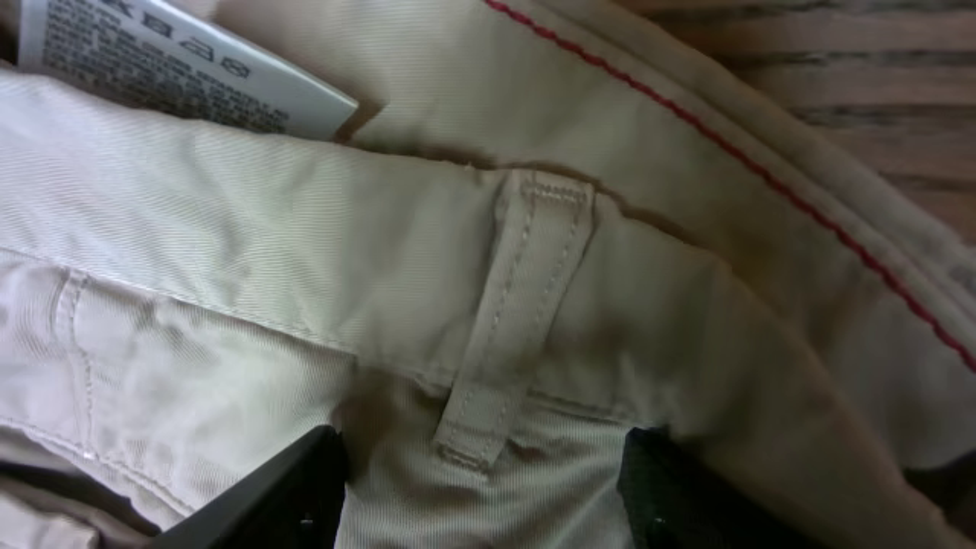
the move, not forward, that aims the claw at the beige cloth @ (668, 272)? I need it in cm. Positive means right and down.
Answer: [+3.0, -3.9]
